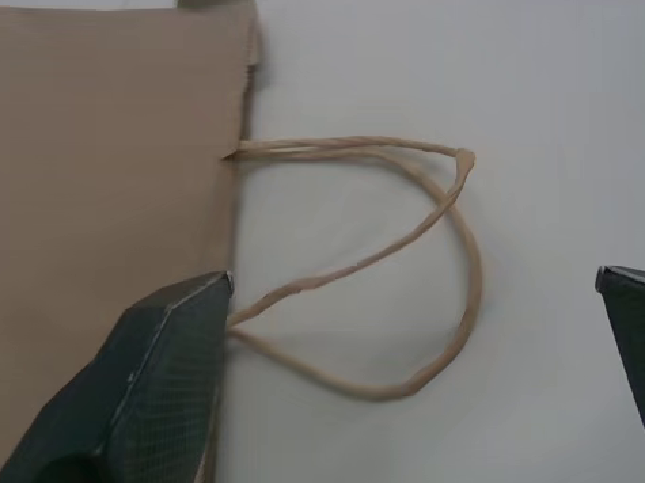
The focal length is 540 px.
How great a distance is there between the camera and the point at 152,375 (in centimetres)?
6.6

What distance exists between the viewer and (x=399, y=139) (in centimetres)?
19.7

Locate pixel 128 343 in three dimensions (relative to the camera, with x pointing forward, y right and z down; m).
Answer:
(0.069, -0.024, 0.013)

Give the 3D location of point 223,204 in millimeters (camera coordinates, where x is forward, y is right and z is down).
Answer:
(208, -37, -14)

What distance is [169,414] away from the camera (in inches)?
2.72

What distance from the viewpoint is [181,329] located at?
7.6cm

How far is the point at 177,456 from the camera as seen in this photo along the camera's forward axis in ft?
0.232

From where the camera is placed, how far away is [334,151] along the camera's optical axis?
0.208 metres

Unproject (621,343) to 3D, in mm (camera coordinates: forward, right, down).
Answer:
(92, 53, 18)

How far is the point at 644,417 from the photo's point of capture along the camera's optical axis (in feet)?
0.275

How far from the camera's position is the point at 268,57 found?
25.7 cm

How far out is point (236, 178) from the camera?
0.722 ft
